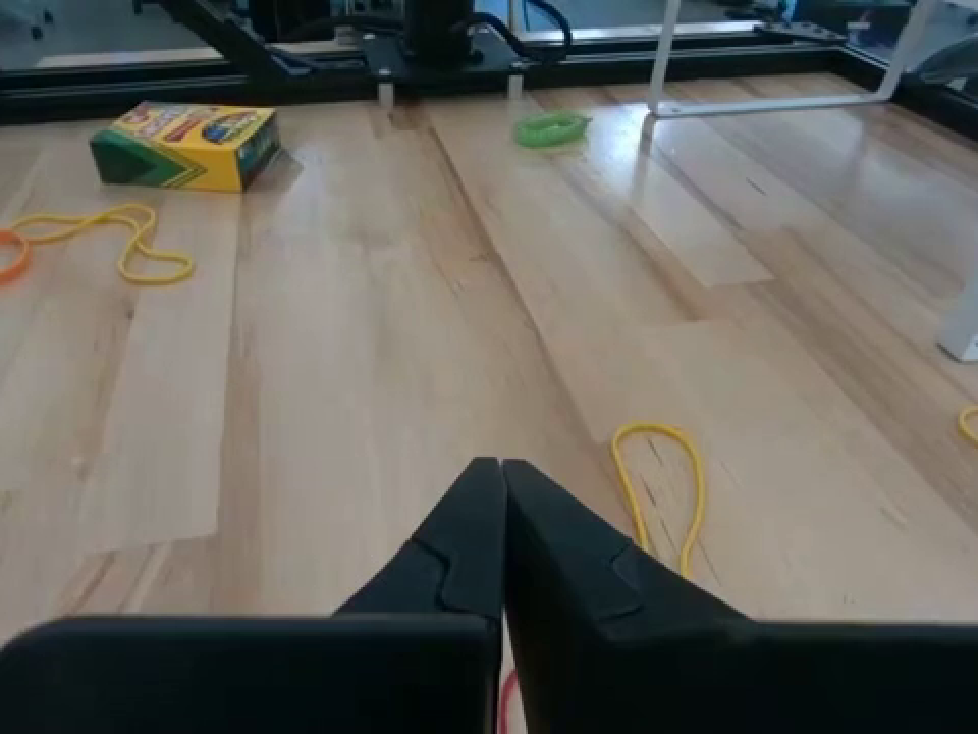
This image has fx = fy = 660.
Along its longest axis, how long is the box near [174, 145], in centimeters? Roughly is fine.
Somewhere around 11 centimeters.
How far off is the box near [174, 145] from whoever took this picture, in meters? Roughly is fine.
The box near [174, 145] sits about 0.40 meters away.
